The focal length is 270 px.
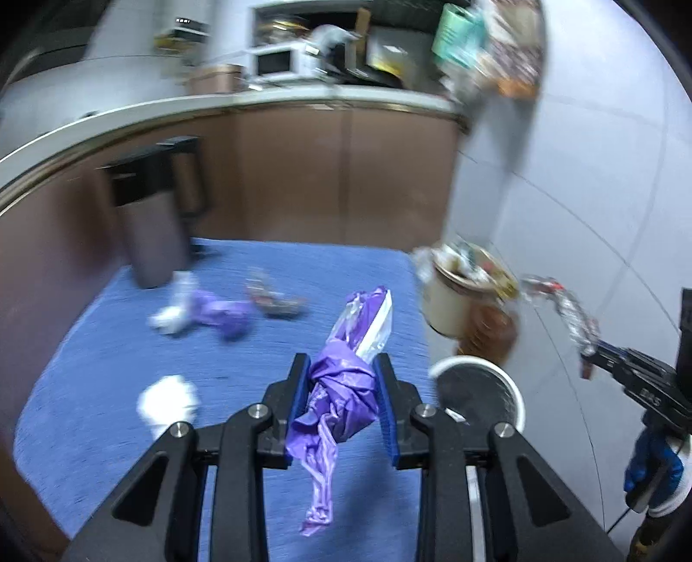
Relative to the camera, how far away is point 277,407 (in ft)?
0.268

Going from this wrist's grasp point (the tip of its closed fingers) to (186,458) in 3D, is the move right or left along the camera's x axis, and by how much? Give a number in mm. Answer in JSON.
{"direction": "left", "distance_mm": 43}

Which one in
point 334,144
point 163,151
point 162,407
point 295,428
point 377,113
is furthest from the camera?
point 334,144

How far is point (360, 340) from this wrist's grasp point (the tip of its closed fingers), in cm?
1.4

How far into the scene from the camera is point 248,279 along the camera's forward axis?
42.3 cm

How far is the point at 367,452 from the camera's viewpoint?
217 millimetres

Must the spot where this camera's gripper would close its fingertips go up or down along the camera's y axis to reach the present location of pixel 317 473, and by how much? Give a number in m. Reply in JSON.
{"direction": "down", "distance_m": 0.028}

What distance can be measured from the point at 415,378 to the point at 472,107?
931 millimetres

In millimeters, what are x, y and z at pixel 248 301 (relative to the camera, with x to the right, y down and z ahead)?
(-140, 17, 380)

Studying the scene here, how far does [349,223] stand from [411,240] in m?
0.296

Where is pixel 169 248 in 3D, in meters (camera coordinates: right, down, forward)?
(-0.303, -0.073, 0.392)

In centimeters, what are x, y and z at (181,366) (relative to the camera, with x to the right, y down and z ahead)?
(-20.3, 9.6, 28.1)

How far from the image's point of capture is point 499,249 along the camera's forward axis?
0.855 metres

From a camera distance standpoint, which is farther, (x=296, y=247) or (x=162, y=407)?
(x=296, y=247)

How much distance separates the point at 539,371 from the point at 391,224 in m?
0.838

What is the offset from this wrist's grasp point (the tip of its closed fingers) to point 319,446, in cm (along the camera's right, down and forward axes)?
(-0.8, 2.2, -4.6)

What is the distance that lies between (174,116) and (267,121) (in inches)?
17.25

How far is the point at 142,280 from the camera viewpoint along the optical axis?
0.387m

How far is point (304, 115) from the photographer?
852 millimetres

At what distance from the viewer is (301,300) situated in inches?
14.59

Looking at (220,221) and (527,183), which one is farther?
(220,221)

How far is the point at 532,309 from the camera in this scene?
637 millimetres

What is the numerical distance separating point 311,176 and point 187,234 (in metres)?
0.714

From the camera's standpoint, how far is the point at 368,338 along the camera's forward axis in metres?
0.129

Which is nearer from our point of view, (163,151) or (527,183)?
(163,151)

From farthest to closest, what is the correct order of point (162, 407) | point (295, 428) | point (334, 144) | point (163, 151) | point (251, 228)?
point (251, 228)
point (334, 144)
point (163, 151)
point (162, 407)
point (295, 428)

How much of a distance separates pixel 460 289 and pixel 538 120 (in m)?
0.620
